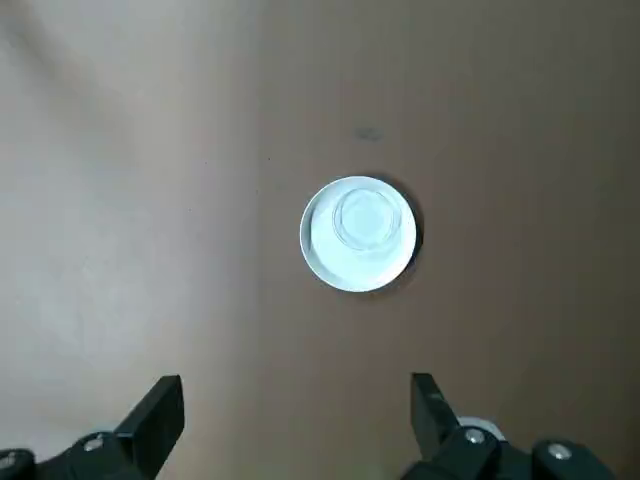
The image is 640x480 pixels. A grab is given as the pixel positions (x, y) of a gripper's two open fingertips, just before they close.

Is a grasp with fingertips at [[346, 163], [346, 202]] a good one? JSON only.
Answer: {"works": true}

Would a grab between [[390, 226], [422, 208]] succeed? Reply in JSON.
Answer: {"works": true}

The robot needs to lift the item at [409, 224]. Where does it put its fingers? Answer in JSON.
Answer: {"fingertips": [[392, 213], [412, 201]]}

